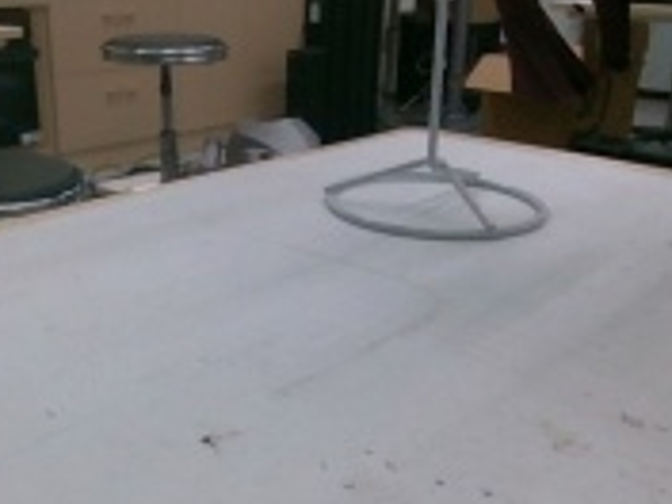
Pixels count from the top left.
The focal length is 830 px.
- If I'm looking through this camera, how far away is the spot at (586, 357)? Report lengths in inches.
- 13.5 inches.
- Checking: how far is the spot at (265, 139) from my camera right now? Report lengths in inches.
- 99.2 inches.
- From where this photo was taken, how far away is the spot at (593, 223)? Report lengths in inches.
- 20.5 inches.
- What's the camera depth reading for the spot at (234, 223)? Report lengths in inches.
- 19.3 inches.
